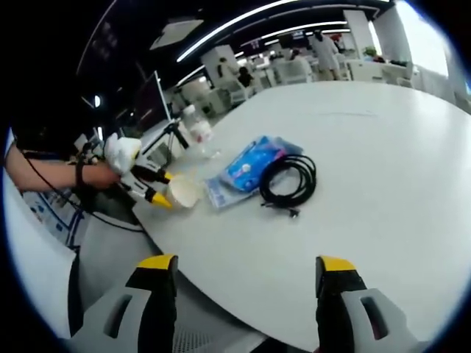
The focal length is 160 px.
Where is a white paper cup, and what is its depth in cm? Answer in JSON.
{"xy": [184, 191], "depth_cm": 31.9}
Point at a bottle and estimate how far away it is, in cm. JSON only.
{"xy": [196, 124], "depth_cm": 40.7}
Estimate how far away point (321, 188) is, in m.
0.238
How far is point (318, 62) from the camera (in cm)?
184.5
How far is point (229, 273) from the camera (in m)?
0.195
